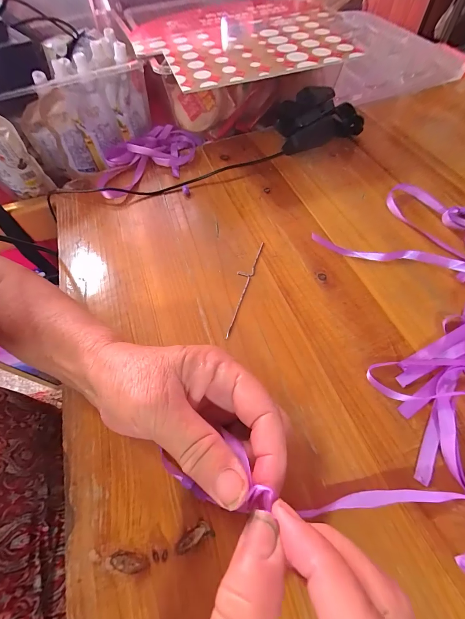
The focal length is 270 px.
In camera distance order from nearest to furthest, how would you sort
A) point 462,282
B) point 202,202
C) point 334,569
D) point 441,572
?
point 334,569, point 441,572, point 462,282, point 202,202

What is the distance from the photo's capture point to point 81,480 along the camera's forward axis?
20.8 centimetres

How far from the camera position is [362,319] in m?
0.25

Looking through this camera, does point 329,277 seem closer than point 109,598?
No

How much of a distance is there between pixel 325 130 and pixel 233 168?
15.3 cm

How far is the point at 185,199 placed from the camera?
1.170 feet

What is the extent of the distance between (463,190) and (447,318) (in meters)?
0.21

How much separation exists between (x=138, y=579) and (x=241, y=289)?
0.23 m

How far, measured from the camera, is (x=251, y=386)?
0.482ft

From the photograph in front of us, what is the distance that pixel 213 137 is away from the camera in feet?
1.46

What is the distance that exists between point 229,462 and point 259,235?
252mm

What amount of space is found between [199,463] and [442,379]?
210 millimetres

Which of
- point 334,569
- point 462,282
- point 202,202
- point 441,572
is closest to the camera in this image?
point 334,569

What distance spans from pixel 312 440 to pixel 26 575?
233 millimetres

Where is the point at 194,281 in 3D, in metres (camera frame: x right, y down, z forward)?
(-0.041, -0.030, 0.290)

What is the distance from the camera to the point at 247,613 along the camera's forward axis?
0.293ft

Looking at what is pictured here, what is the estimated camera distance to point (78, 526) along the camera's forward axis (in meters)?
0.19

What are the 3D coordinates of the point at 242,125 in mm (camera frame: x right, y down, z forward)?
(17, -308, 452)

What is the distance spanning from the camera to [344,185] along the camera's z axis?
355 millimetres

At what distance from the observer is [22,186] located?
0.43 metres

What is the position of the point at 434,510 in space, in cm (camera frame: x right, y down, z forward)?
(13.5, 13.4, 18.1)

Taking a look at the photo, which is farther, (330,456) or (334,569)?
(330,456)

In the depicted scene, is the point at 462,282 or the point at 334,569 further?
the point at 462,282
